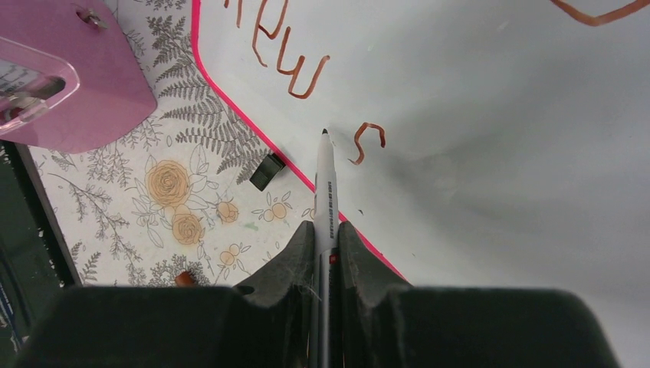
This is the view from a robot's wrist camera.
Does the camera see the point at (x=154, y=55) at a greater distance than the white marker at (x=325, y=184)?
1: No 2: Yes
2

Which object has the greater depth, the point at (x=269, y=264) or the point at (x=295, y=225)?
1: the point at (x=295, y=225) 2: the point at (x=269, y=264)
1

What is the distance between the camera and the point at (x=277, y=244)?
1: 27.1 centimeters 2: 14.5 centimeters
1

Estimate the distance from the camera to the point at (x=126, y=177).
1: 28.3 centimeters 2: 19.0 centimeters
1

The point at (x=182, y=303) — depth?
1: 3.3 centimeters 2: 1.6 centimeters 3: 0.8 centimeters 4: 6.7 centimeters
1

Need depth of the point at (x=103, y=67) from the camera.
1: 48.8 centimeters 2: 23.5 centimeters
2

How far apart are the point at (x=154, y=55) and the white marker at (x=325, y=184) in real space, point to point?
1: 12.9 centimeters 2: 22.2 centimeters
2

